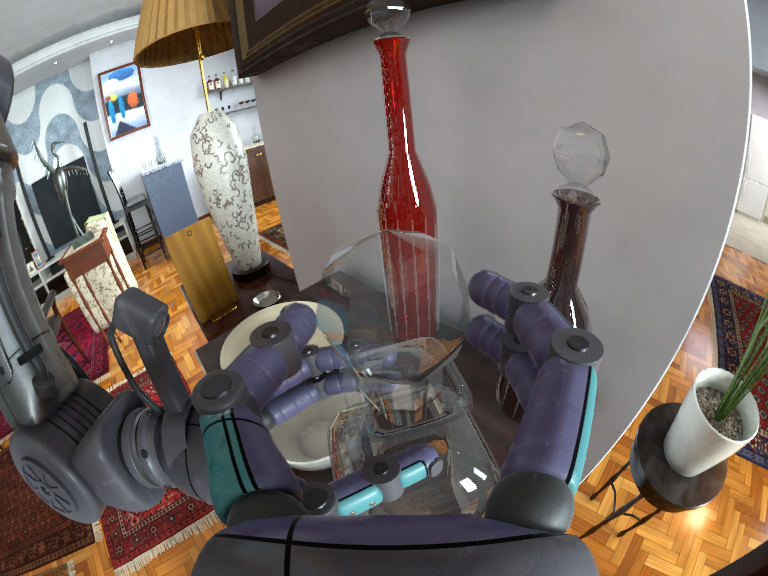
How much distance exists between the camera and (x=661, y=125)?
0.176 m

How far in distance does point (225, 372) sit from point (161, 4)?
3.795ft

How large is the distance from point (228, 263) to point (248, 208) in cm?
40.6

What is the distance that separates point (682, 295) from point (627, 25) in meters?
0.257

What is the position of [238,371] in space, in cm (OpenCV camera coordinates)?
(-3.4, 1.9, 6.7)

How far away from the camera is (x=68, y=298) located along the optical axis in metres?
2.760

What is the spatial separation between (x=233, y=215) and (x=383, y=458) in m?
1.146

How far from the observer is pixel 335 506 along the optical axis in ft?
0.251

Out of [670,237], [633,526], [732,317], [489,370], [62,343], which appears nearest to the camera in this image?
[670,237]

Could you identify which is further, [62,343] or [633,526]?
[62,343]

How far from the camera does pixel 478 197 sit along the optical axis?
1.199ft

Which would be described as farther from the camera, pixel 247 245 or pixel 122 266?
pixel 122 266

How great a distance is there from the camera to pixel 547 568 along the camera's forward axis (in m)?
0.021

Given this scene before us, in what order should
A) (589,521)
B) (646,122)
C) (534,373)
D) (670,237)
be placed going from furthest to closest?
(589,521) > (670,237) > (646,122) > (534,373)

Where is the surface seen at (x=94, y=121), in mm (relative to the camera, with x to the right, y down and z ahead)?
(-3977, -2288, 2689)

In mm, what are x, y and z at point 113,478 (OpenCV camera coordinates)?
(-111, 78, 81)

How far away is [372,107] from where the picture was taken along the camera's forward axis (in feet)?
1.361

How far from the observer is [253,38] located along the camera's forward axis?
47.9 centimetres

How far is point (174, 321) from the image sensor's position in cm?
210.8

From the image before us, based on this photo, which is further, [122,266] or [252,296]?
[122,266]

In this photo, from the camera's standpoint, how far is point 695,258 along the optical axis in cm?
19.8

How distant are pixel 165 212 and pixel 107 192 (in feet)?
5.430

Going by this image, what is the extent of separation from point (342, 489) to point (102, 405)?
136mm
